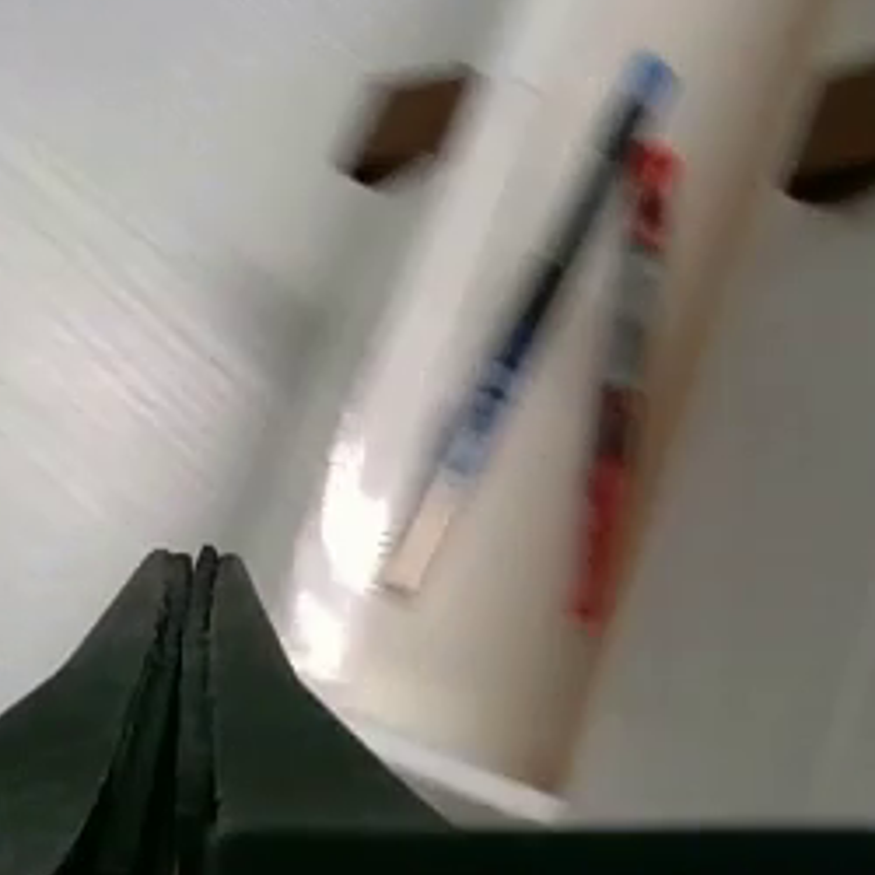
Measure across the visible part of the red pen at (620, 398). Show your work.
Actual size ≈ 11.6 cm
Edge pixels: (589, 628), (656, 146)
Size in the image = √((656 - 589)² + (628 - 146)²) = 487 px
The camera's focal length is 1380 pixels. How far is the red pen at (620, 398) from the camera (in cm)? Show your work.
Distance = focal length · actual size / size in the image = 1380 · 11.6 / 487 = 32.9 cm
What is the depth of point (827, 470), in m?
0.208
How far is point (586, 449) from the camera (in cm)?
31.4
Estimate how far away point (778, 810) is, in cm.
18.3
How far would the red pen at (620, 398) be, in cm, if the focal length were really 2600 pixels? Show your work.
Distance = focal length · actual size / size in the image = 2600 · 11.6 / 487 = 61.9 cm
